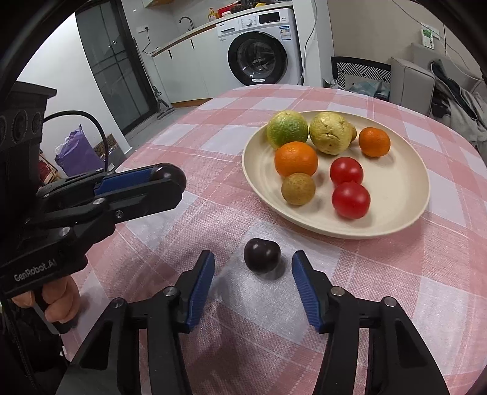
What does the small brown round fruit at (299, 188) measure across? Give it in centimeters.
2.8 cm
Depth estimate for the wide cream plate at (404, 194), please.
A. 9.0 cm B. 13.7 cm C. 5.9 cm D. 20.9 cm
B.
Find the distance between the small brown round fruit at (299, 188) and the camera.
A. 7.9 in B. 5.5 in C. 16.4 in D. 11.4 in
B.
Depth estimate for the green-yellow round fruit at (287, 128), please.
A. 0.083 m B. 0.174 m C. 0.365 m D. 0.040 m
B.
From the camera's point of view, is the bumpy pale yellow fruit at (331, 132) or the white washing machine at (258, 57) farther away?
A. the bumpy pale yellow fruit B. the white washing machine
B.
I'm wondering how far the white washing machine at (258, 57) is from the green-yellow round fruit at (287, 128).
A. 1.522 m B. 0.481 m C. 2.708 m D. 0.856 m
A.
